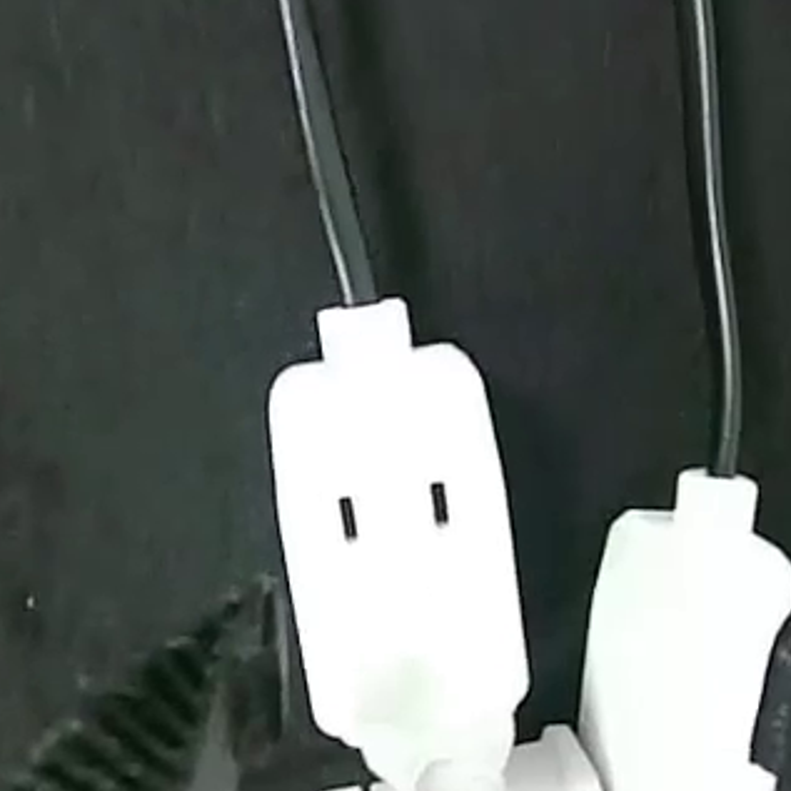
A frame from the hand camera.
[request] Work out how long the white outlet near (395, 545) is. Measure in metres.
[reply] 0.058 metres.
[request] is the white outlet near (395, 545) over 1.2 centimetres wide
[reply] Yes.
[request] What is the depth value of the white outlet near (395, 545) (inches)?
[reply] 5.5 inches.
